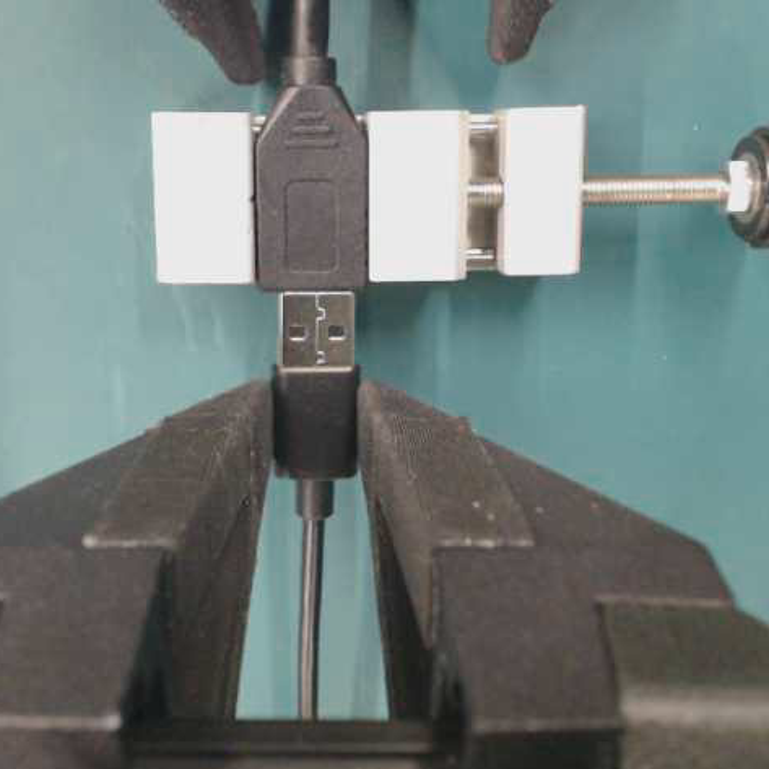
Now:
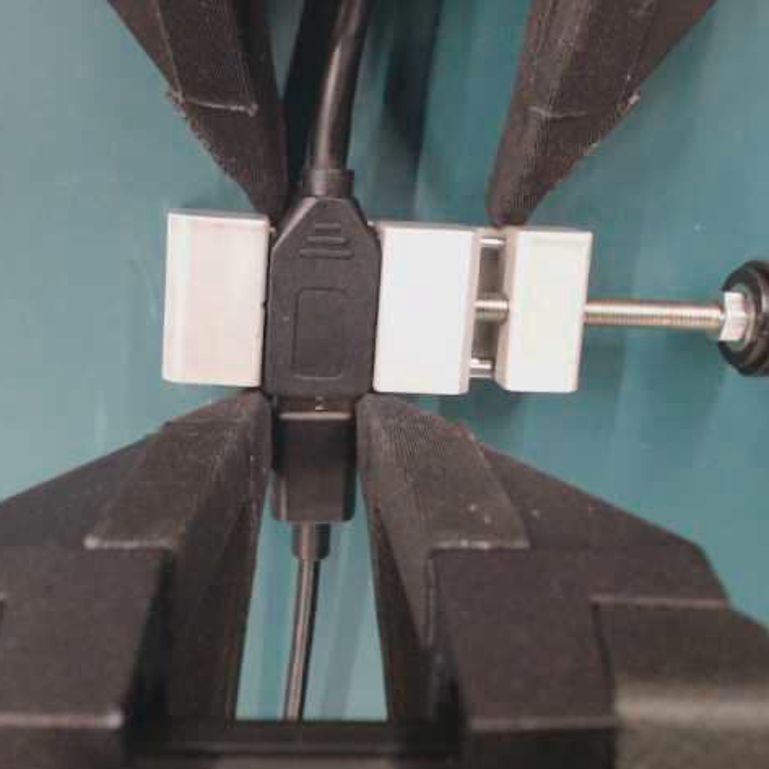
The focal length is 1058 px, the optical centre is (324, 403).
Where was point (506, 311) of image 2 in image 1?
[501, 195]
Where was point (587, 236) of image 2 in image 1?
[579, 111]
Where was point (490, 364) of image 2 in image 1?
[491, 254]
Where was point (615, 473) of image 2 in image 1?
[634, 357]
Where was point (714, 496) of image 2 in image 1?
[740, 370]
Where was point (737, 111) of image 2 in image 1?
out of view
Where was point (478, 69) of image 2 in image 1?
out of view
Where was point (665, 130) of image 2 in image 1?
out of view
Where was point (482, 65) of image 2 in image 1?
out of view
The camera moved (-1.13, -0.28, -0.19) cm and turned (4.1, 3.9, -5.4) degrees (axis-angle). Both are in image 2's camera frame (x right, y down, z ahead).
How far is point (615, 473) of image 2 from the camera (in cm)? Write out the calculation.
Same point in image 1: (634, 357)
Lens distortion: small
With the camera's turn undone = (634, 357) rotated by (-4.1, -3.9, 5.4) degrees = (557, 458)
Shift in x = 557 - 615 = -58 px
Pixels from centre = 557 - 324 = 233 px
Depth = (focal length × move right - pixels from centre × move ahead) / shift = (1058 × (-1.13) - 233 × (-0.19)) / (-58) = (-1195.54 - (-44.27)) / (-58) = -1151.27 / (-58) = 19.8 cm
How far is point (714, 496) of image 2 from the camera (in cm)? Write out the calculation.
Same point in image 1: (740, 370)
Lens distortion: small
With the camera's turn undone = (740, 370) rotated by (-4.1, -3.9, 5.4) degrees = (657, 481)
Shift in x = 657 - 714 = -57 px
Pixels from centre = 657 - 324 = 333 px
Depth = (focal length × move right - pixels from centre × move ahead) / shift = (1058 × (-1.13) - 333 × (-0.19)) / (-57) = (-1195.54 - (-63.27)) / (-57) = -1132.27 / (-57) = 19.9 cm
